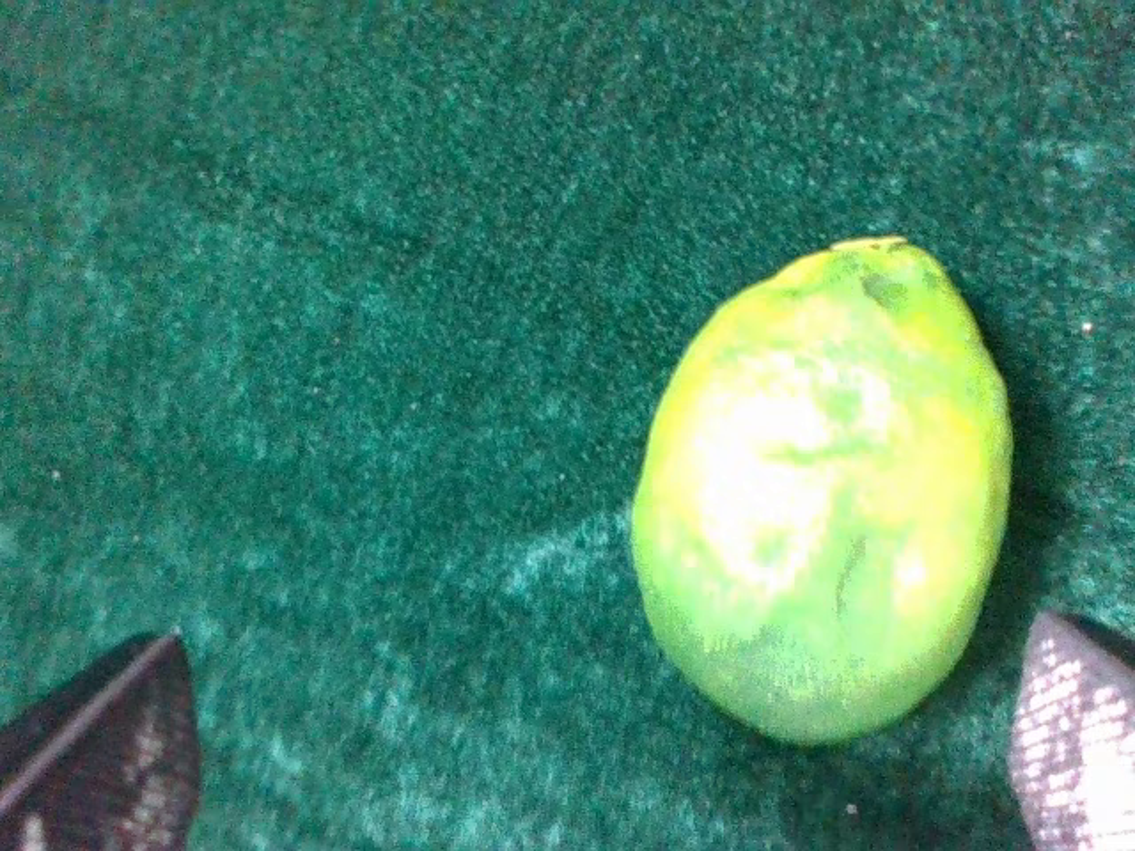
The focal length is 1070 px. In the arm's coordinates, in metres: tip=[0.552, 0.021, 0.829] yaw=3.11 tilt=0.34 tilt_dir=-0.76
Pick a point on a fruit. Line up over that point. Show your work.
Fruit: at (821, 495)
Going straight down, the gripper lands at: (670, 578)
Offset right in the image ≈ 0.022 m
Offset up in the image ≈ 0.016 m
Image right, in the arm's axes = (cos(yaw), sin(yaw)) = (cos(3.11), sin(3.11)) = (-1.000, 0.032)
Image up, in the arm's axes = (-sin(yaw), cos(yaw)) = (-0.032, -1.000)
Move = offset right × image right + offset up × image up = 0.022 × (-1.000, 0.032) + 0.016 × (-0.032, -1.000) = (-0.023, -0.015) m
Goal = tip + move = (0.552, 0.021) + (-0.023, -0.015) = (0.529, 0.006) m
Distance to move = √((-0.023)² + (-0.015)²) = 0.027 m
Lined up to begin with (within 0.02 m)? 0.027 ≥ 0.02, so no
